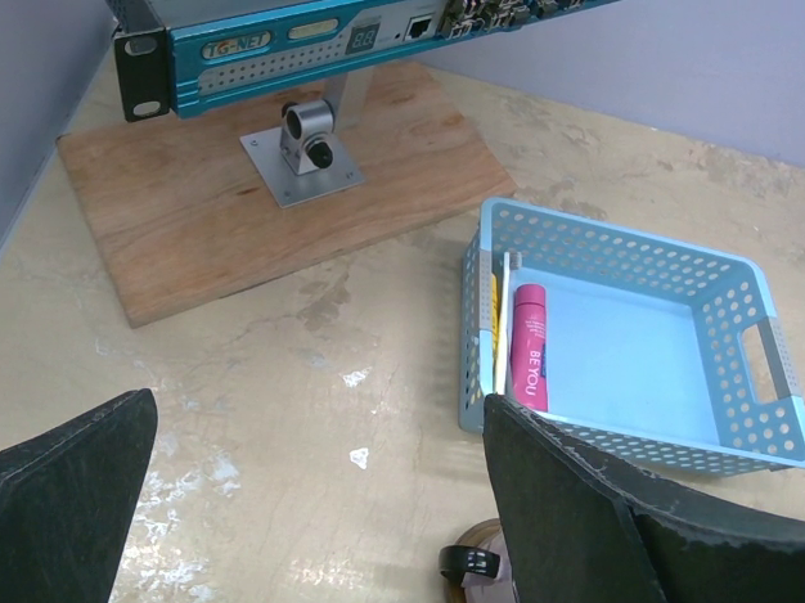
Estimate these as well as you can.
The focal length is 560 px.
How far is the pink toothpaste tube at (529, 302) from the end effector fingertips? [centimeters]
Right now, the pink toothpaste tube at (529, 302) is 42.8 cm from the gripper tips.
